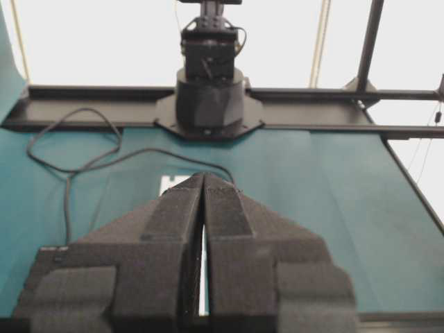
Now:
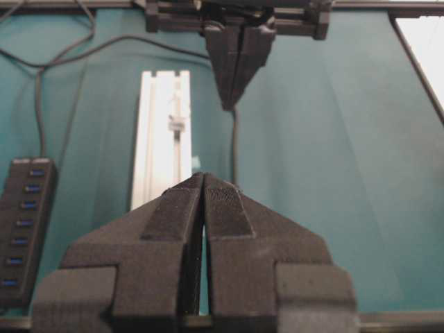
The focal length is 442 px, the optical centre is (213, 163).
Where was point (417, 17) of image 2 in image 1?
[406, 139]
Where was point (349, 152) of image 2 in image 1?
[351, 250]
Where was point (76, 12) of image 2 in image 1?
[106, 130]
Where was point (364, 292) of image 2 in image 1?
out of view
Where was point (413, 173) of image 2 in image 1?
[412, 269]
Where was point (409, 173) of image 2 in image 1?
[409, 269]
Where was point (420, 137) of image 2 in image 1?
[417, 238]
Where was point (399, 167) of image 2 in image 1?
[399, 264]
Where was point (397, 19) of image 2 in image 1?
[388, 141]
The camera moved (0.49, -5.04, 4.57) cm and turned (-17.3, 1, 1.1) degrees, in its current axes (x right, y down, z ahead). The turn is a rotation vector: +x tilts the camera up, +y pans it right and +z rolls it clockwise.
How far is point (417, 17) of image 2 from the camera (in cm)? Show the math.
In image 1: (406, 139)
Lens distortion: small
With the camera's turn undone = (406, 139) rotated by (17.3, -1, -1.1) degrees = (407, -5)
Disparity in y = -5 - 17 = -22 px
Pixels from centre = -5 - 163 = -168 px
Depth = (focal length * move down - pixels from centre * move ahead) / disparity = (442 * (-5.04) - (-168) * 4.57) / (-22) = (-2227.68 - (-767.76)) / (-22) = -1459.92 / (-22) = 66.4 cm
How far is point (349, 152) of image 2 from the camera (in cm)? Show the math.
In image 1: (351, 250)
Lens distortion: small
With the camera's turn undone = (351, 250) rotated by (17.3, -1, -1.1) degrees = (341, 113)
Disparity in y = 113 - 152 = -39 px
Pixels from centre = 113 - 163 = -50 px
Depth = (focal length * move down - pixels from centre * move ahead) / disparity = (442 * (-5.04) - (-50) * 4.57) / (-39) = (-2227.68 - (-228.5)) / (-39) = -1999.18 / (-39) = 51.3 cm
